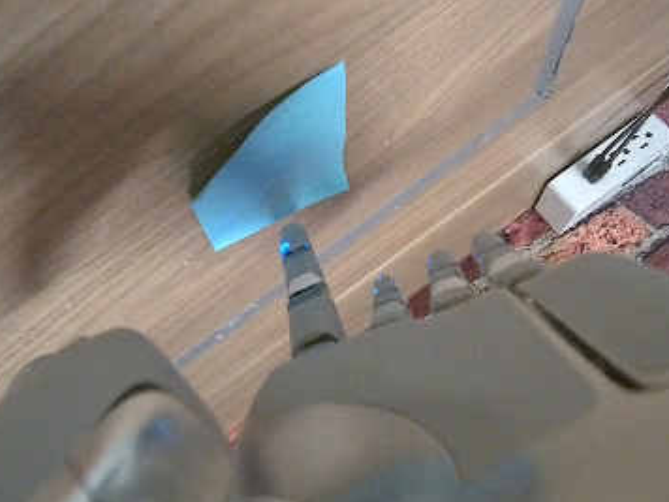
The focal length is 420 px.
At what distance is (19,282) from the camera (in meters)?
0.16

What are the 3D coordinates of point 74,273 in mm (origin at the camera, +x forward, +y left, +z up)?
(174, 110, -8)

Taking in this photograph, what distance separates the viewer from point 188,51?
0.415 feet

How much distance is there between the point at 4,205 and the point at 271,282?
17.0cm

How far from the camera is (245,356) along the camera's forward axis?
368 millimetres

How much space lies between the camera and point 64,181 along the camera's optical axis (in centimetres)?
13.8

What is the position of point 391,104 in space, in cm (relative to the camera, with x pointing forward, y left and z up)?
(20.8, -2.9, 6.8)

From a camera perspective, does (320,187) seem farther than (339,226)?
No

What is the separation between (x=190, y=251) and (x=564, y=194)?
0.46m

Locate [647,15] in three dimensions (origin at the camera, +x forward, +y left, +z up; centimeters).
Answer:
(29.9, -22.6, 15.7)

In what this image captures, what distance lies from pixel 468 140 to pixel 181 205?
20.4 centimetres

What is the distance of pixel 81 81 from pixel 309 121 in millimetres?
88

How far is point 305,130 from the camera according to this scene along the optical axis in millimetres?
182

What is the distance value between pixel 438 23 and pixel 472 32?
2.9 cm

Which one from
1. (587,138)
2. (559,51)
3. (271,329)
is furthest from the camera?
(587,138)

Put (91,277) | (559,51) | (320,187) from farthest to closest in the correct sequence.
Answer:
1. (559,51)
2. (320,187)
3. (91,277)

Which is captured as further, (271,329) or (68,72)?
(271,329)

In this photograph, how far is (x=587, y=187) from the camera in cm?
49.2

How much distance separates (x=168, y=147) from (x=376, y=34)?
0.09 meters

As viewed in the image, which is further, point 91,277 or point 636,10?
point 636,10

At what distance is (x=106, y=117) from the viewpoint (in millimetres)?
128

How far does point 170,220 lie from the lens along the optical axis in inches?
7.15

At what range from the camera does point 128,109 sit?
0.428 ft
